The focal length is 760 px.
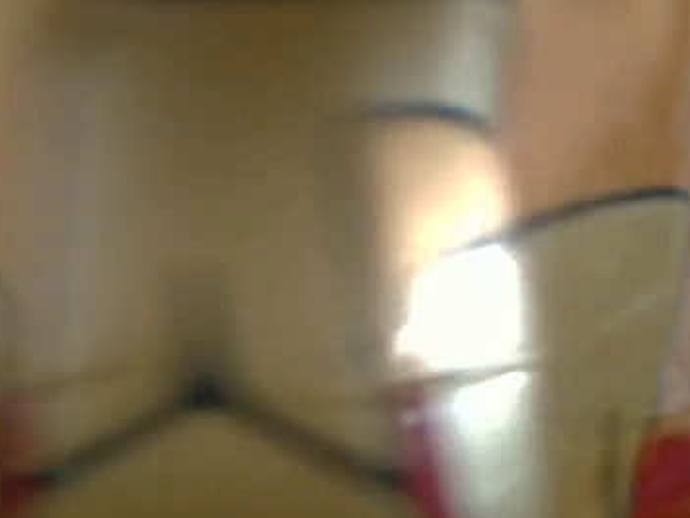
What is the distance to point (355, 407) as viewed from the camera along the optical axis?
44mm

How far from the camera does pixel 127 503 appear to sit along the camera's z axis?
46mm

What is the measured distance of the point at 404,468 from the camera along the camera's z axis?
46 millimetres

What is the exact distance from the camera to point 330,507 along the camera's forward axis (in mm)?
46

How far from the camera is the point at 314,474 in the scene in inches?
1.78

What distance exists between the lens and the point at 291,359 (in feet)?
0.14
